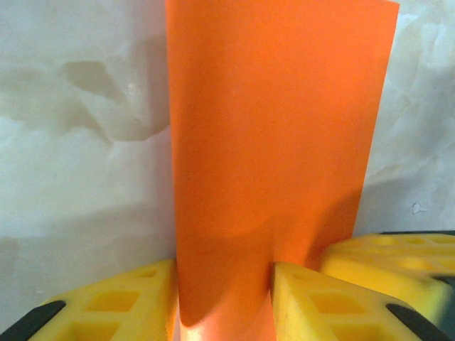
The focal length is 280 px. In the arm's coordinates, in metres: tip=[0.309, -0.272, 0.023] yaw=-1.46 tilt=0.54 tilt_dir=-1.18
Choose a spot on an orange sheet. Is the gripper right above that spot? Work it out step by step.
Orange sheet: pixel (275, 81)
Where the gripper would land: (225, 274)
Offset right in the image ≈ 0.015 m
Offset up in the image ≈ 0.062 m
Image right, in the arm's axes = (cos(yaw), sin(yaw)) = (cos(-1.46), sin(-1.46)) = (0.111, -0.994)
Image up, in the arm's axes = (-sin(yaw), cos(yaw)) = (0.994, 0.111)
Move = offset right × image right + offset up × image up = 0.015 × (0.111, -0.994) + 0.062 × (0.994, 0.111) = (0.063, -0.008) m
New position = tip + move = (0.309, -0.272) + (0.063, -0.008) = (0.372, -0.280) m
Length of the move = √(0.063² + (-0.008)²) = 0.064 m
Lined up (within 0.02 m)? 0.064 ≥ 0.02, so no
